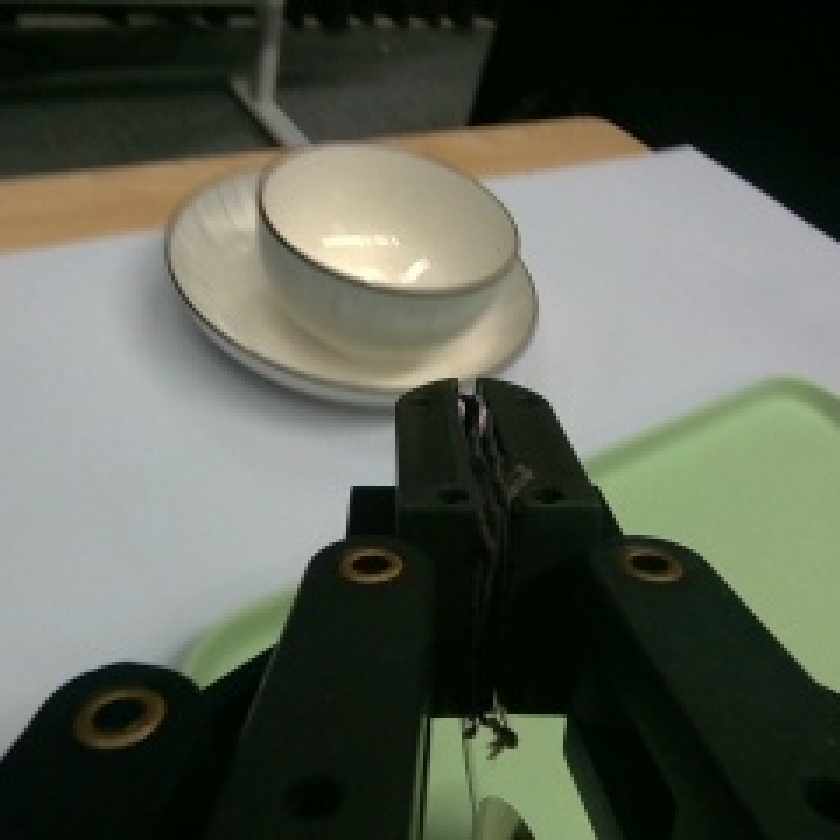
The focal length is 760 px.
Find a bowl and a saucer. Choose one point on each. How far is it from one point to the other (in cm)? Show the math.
Bowl: pixel (386, 232), depth ≈ 36.9 cm
Saucer: pixel (218, 271), depth ≈ 37.2 cm
Offset across the image ≈ 8.4 cm
Depth offset = 37.2 − 36.9 = 0.3 cm
Total distance = √(offset across the image² + depth offset²) = √(8.4² + 0.3²) = 8.4 cm
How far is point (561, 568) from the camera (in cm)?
8.2
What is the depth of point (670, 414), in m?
0.393
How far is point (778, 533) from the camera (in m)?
0.347
